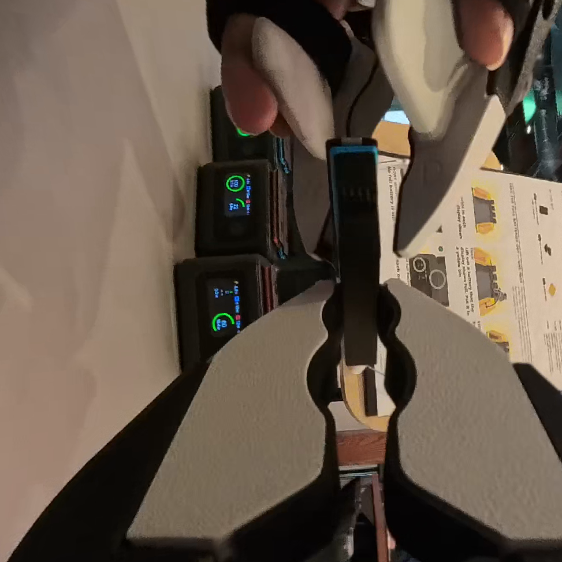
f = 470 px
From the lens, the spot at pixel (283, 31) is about 15.7 cm away.
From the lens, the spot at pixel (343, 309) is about 12.2 cm away.
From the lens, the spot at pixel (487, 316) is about 51.7 cm away.
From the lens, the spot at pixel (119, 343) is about 21.7 cm away.
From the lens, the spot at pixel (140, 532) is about 6.6 cm away.
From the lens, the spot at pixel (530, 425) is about 7.2 cm away.
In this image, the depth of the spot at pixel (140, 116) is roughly 26.5 cm.
